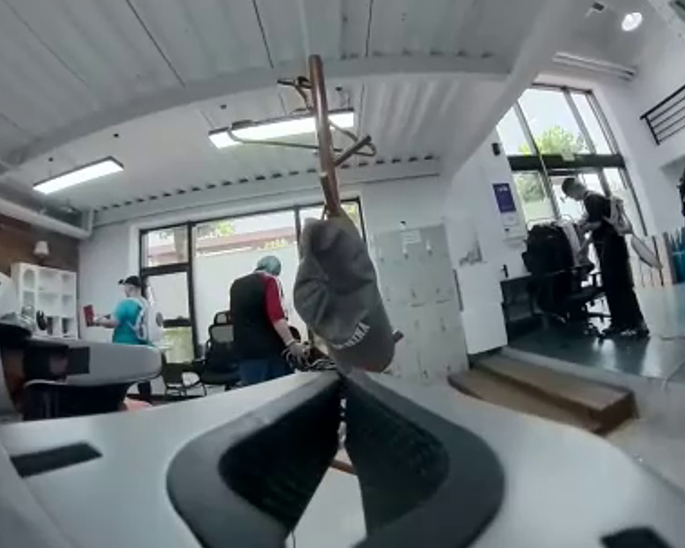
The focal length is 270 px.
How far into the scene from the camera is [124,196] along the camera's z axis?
331.2 centimetres

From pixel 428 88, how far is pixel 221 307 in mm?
3740

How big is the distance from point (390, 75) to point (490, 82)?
1033mm

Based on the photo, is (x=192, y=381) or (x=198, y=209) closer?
(x=192, y=381)

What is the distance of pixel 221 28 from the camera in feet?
4.18

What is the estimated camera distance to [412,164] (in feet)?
11.89

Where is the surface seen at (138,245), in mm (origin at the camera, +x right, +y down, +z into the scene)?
(-3177, -352, 3714)

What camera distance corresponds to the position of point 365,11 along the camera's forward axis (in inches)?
51.50

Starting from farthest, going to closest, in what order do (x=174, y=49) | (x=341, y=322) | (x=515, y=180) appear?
(x=515, y=180) > (x=174, y=49) > (x=341, y=322)

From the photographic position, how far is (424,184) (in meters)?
3.72

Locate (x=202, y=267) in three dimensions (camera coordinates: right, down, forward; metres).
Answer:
(-2.059, -0.056, 3.798)

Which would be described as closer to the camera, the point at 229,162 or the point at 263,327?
the point at 263,327

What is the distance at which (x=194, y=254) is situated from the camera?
380.7 centimetres

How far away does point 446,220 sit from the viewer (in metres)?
3.67

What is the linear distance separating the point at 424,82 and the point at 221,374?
12.131 ft

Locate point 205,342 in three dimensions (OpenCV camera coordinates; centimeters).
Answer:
(-195.7, 101.1, 373.6)

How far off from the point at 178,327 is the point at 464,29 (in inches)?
189.16

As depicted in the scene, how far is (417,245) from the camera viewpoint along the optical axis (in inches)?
124.05

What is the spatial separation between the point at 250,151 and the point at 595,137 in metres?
6.47

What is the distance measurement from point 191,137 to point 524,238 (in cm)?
459.4

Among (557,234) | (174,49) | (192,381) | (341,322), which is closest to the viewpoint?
(341,322)

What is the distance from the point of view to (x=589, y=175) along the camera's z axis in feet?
13.03

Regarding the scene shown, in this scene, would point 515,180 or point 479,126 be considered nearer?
point 479,126
